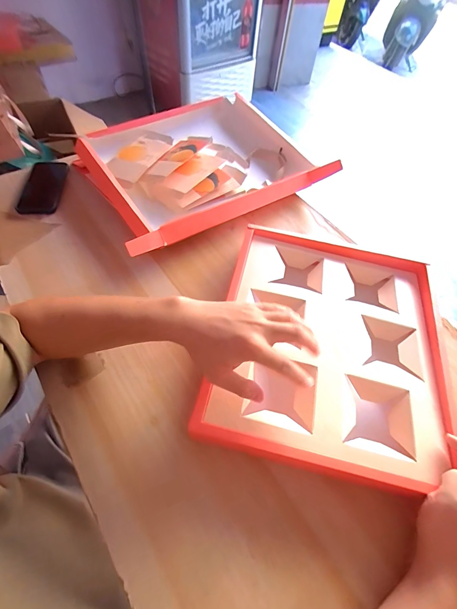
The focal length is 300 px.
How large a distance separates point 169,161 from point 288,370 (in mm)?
520

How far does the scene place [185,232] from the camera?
557 millimetres

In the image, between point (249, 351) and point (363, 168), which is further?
point (363, 168)

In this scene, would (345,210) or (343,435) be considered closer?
(343,435)

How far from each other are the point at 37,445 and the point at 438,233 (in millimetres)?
2473

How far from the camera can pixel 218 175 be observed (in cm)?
66.6

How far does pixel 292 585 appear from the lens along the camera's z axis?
32.2 cm

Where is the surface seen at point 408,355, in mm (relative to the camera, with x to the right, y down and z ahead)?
(265, 75, 448)

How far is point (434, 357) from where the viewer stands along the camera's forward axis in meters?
0.441

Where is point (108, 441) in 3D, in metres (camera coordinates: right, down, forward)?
(-0.156, 0.178, 0.396)

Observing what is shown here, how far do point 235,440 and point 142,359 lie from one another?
7.53 inches

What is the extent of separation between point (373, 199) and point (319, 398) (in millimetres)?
2239

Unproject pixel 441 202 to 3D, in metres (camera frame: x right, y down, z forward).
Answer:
(1.512, -0.725, 2.159)

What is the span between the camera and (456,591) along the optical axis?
0.946 feet

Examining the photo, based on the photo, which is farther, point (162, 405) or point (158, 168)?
point (158, 168)

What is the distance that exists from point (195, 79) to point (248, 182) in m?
1.975

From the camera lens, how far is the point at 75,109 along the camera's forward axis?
5.096 feet

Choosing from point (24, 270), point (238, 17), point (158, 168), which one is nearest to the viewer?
point (24, 270)

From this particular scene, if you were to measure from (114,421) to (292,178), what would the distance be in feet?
1.911

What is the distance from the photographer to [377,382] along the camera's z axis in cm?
41.5

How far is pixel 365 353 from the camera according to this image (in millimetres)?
440

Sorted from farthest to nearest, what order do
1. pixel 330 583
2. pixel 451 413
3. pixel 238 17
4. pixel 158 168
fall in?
pixel 238 17 > pixel 158 168 > pixel 451 413 > pixel 330 583

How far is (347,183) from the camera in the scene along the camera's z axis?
219.9 centimetres
